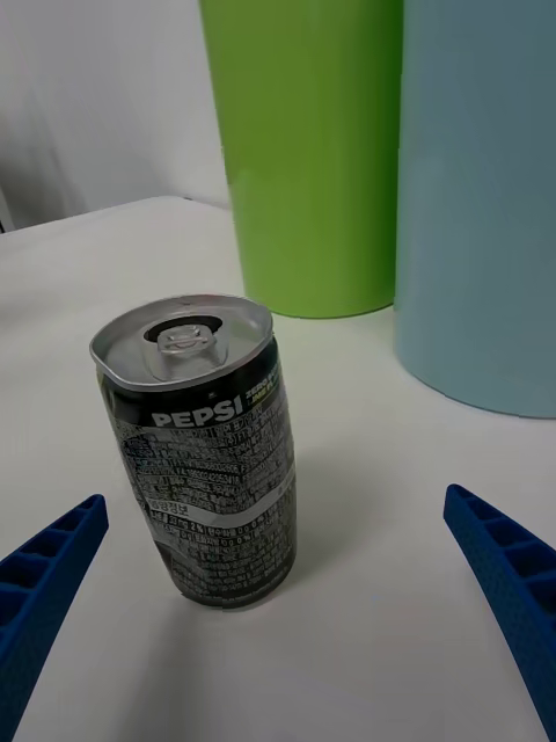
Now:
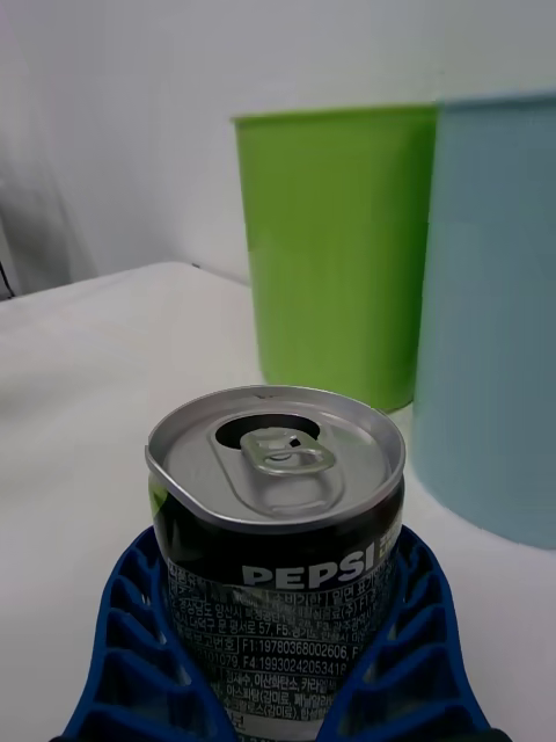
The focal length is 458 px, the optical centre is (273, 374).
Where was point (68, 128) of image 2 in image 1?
[53, 62]
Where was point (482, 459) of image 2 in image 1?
[460, 329]
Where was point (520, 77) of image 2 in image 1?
out of view
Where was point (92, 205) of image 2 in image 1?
[82, 147]
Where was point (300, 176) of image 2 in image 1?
[265, 34]
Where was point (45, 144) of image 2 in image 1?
[32, 85]
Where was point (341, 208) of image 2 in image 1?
[310, 69]
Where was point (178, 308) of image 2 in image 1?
[166, 236]
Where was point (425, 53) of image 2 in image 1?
out of view
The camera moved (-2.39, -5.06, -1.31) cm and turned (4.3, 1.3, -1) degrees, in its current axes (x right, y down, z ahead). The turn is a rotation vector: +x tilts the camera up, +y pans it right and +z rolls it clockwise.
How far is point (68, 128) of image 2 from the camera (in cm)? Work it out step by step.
Same point in image 1: (53, 62)
Lens distortion: too large to triangulate
Depth by eye ~ 103.5 cm
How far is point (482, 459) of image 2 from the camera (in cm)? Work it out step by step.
Same point in image 1: (460, 329)
Lens distortion: small
Corrected for the turn = (460, 329) rotated by (-4.3, -1.3, 1) degrees = (448, 367)
Parallax in y = 367 - 459 = -92 px
Pixels from centre = 367 - 374 = -7 px
Depth = (focal length * move down - pixels from centre * move ahead) / parallax = (458 * (-5.06) - (-7) * (-1.31)) / (-92) = (-2317.48 - 9.17) / (-92) = -2326.65 / (-92) = 25.3 cm
